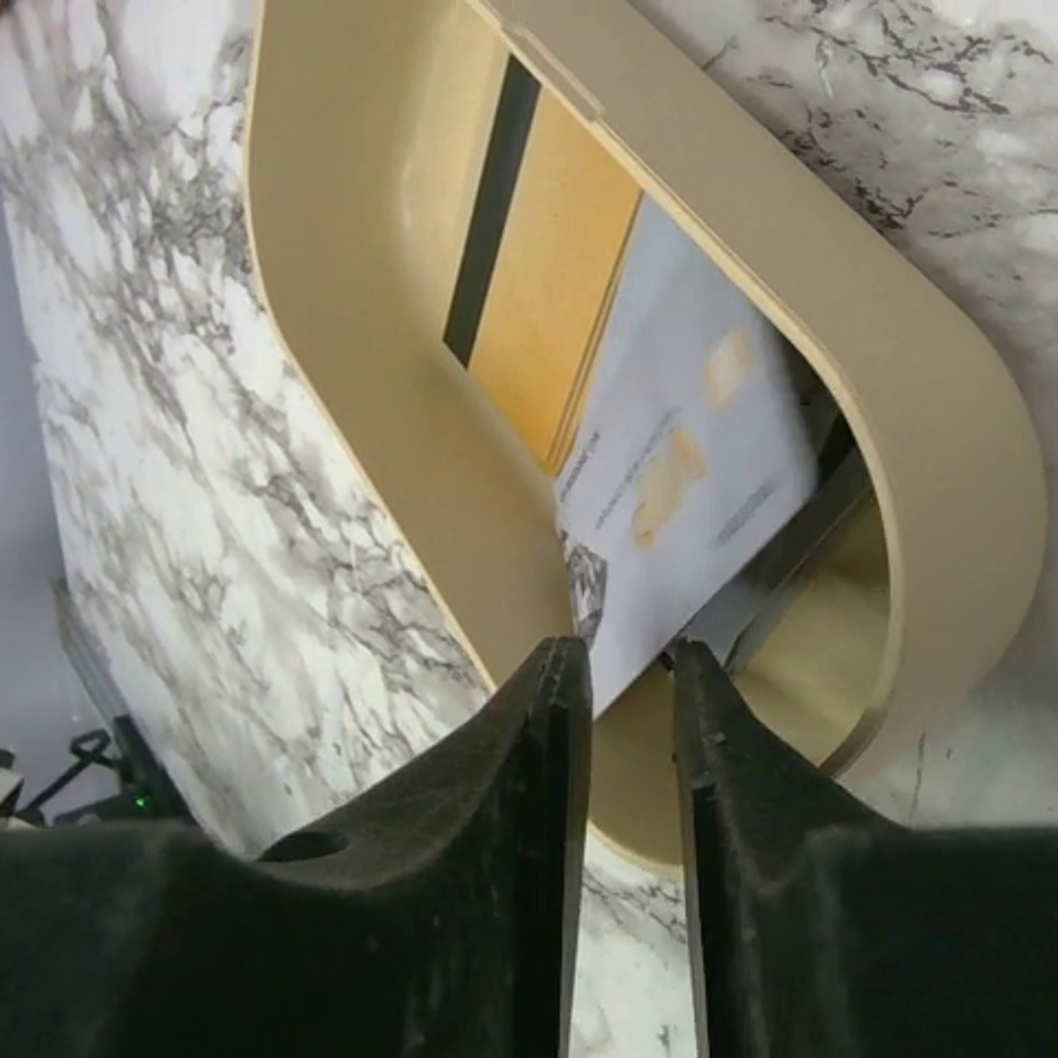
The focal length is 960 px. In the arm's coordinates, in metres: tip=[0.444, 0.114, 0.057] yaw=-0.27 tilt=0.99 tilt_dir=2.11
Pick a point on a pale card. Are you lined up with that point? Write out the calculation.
Pale card: at (697, 477)
Where the gripper would land, going straight down: (768, 609)
Gap right in the image ≈ -0.006 m
Gap up in the image ≈ 0.025 m
Image right, in the arm's axes = (cos(yaw), sin(yaw)) = (cos(-0.27), sin(-0.27)) = (0.964, -0.267)
Image up, in the arm's axes = (-sin(yaw), cos(yaw)) = (0.267, 0.964)
Move = gap right * image right + gap up * image up = -0.006 * (0.964, -0.267) + 0.025 * (0.267, 0.964) = (0.001, 0.026) m
Target = tip + move = (0.444, 0.114) + (0.001, 0.026) = (0.445, 0.140) m
Length of the move = sqrt(0.001^2 + 0.026^2) = 0.026 m
Lined up (within 0.02 m)? 0.026 >= 0.02, so no
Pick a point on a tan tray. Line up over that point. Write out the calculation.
Tan tray: at (926, 422)
Where the gripper would land, going straight down: (768, 609)
Gap right in the image ≈ 0.043 m
Gap up in the image ≈ 0.040 m
Image right, in the arm's axes = (cos(yaw), sin(yaw)) = (cos(-0.27), sin(-0.27)) = (0.964, -0.267)
Image up, in the arm's axes = (-sin(yaw), cos(yaw)) = (0.267, 0.964)
Move = gap right * image right + gap up * image up = 0.043 * (0.964, -0.267) + 0.040 * (0.267, 0.964) = (0.052, 0.027) m
Target = tip + move = (0.444, 0.114) + (0.052, 0.027) = (0.496, 0.141) m
Length of the move = sqrt(0.052^2 + 0.027^2) = 0.059 m
Lined up before moving (within 0.02 m)? 0.059 >= 0.02, so no
